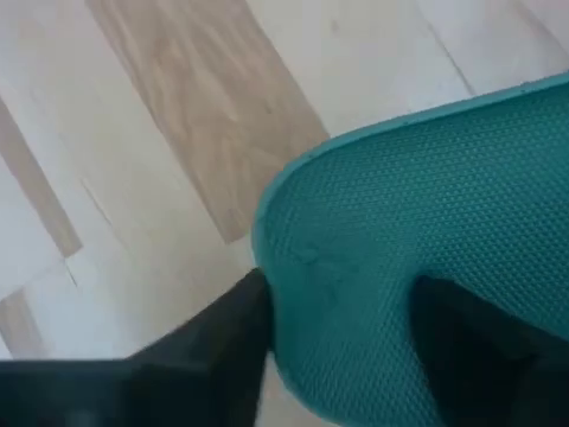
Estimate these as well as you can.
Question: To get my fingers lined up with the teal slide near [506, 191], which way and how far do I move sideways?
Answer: right 3.9 cm

